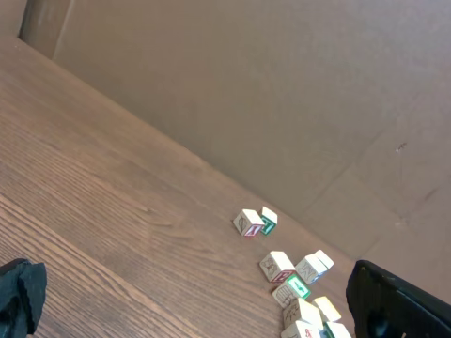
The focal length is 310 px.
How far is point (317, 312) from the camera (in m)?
0.36
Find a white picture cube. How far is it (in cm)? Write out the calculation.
Pixel: (302, 311)
Edges: (283, 312), (319, 315)
Size in the image = sqrt((319 - 283)^2 + (315 - 312)^2) = 36 px
Physical size: about 4.1 cm
Distance = focal length * physical size / size in the image = 310 * 4.1 / 36 = 35.3 cm
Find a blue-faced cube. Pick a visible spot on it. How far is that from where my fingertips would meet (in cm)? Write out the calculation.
Where the fingertips would meet: at (181, 277), depth: about 9.5 cm
Blue-faced cube: at (269, 215), depth: about 50.6 cm
Ahead = object depth - fingertip depth = 50.6 - 9.5 = 41.1 cm
Right of the fingertips: about 14.1 cm
Down from the fingertips: about 4.2 cm
Total distance = sqrt(ahead^2 + right^2 + down^2) = sqrt(41.1^2 + 14.1^2 + 4.2^2) = 43.7 cm
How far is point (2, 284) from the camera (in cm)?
7.7
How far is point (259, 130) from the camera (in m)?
0.60
